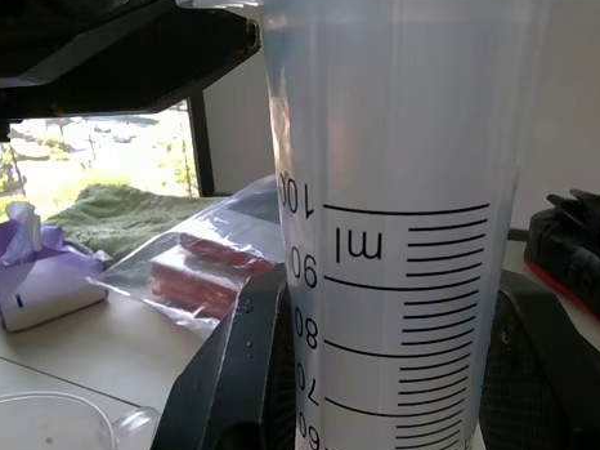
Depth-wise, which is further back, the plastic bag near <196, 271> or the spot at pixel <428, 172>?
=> The plastic bag near <196, 271>.
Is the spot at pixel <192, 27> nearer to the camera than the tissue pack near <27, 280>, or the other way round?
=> The spot at pixel <192, 27>.
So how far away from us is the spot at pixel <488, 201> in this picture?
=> 2.6 inches.
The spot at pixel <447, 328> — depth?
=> 2.7 inches.
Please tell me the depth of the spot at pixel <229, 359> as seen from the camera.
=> 2.6 inches.
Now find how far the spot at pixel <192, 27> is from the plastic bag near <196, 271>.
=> 15.0 inches.
